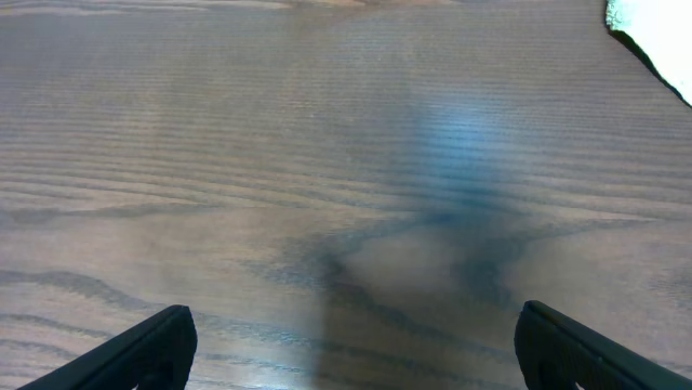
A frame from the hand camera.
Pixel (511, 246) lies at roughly 19.4 cm from the camera.
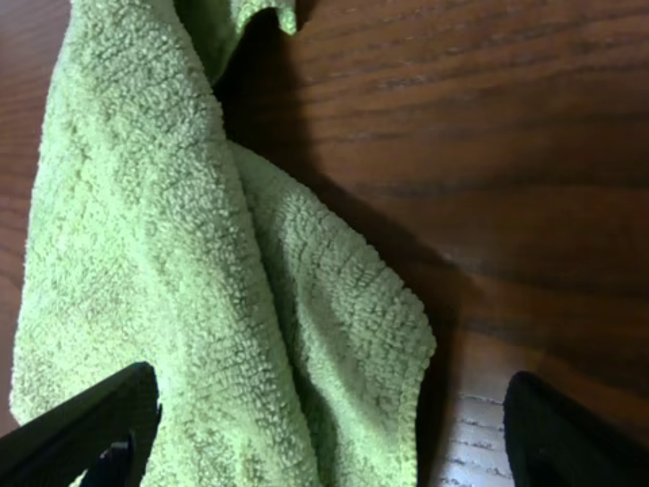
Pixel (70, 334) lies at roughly 18.7 cm from the camera.
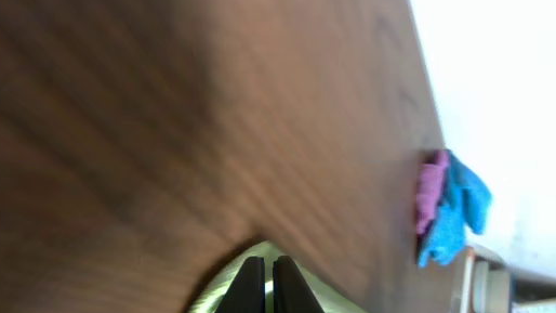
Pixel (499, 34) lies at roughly 44.9 cm from the camera.
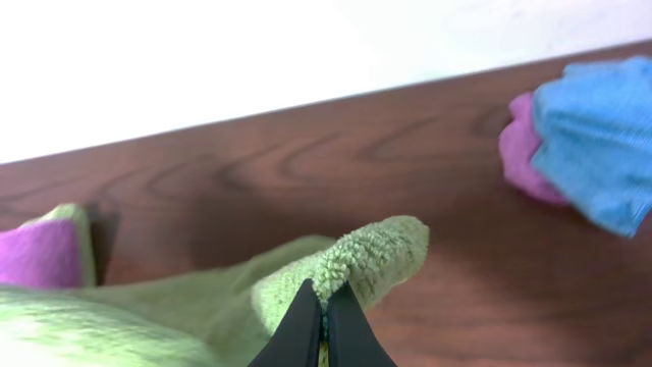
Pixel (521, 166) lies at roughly 32.2 cm from the camera.
